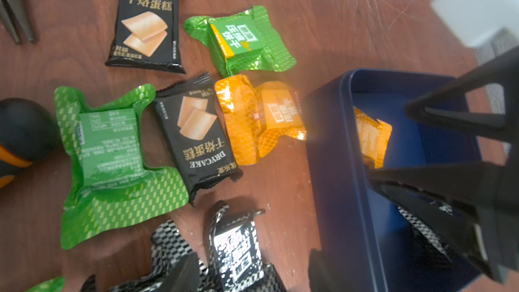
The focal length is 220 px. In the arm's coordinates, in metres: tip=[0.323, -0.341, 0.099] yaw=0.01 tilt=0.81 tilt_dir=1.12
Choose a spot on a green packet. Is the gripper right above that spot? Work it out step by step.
Green packet: pixel (122, 193)
Spot straight below the gripper: (218, 234)
Offset right in the image ≈ -0.059 m
Offset up in the image ≈ 0.026 m
Image right, in the arm's axes = (cos(yaw), sin(yaw)) = (cos(0.01), sin(0.01)) = (1.000, 0.010)
Image up, in the arm's axes = (-sin(yaw), cos(yaw)) = (-0.010, 1.000)
Move = offset right × image right + offset up × image up = -0.059 × (1.000, 0.010) + 0.026 × (-0.010, 1.000) = (-0.059, 0.025) m
Target = tip + move = (0.323, -0.341) + (-0.059, 0.025) = (0.264, -0.316) m
Length of the move = √((-0.059)² + 0.025²) = 0.064 m
Lined up (within 0.02 m)? 0.064 ≥ 0.02, so no
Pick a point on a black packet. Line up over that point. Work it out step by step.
Black packet: pixel (144, 46)
Spot straight below the gripper: (218, 234)
Offset right in the image ≈ -0.056 m
Offset up in the image ≈ 0.122 m
Image right, in the arm's axes = (cos(yaw), sin(yaw)) = (cos(0.01), sin(0.01)) = (1.000, 0.010)
Image up, in the arm's axes = (-sin(yaw), cos(yaw)) = (-0.010, 1.000)
Move = offset right × image right + offset up × image up = -0.056 × (1.000, 0.010) + 0.122 × (-0.010, 1.000) = (-0.057, 0.121) m
Target = tip + move = (0.323, -0.341) + (-0.057, 0.121) = (0.266, -0.220) m
Length of the move = √((-0.057)² + 0.121²) = 0.134 m
Lined up already (within 0.02 m)? 0.134 ≥ 0.02, so no
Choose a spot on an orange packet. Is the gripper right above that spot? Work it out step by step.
Orange packet: pixel (261, 111)
Spot straight below the gripper: (218, 234)
Offset right in the image ≈ 0.035 m
Offset up in the image ≈ 0.085 m
Image right, in the arm's axes = (cos(yaw), sin(yaw)) = (cos(0.01), sin(0.01)) = (1.000, 0.010)
Image up, in the arm's axes = (-sin(yaw), cos(yaw)) = (-0.010, 1.000)
Move = offset right × image right + offset up × image up = 0.035 × (1.000, 0.010) + 0.085 × (-0.010, 1.000) = (0.034, 0.085) m
Target = tip + move = (0.323, -0.341) + (0.034, 0.085) = (0.357, -0.256) m
Length of the move = √(0.034² + 0.085²) = 0.092 m
Lined up (within 0.02 m)? 0.092 ≥ 0.02, so no
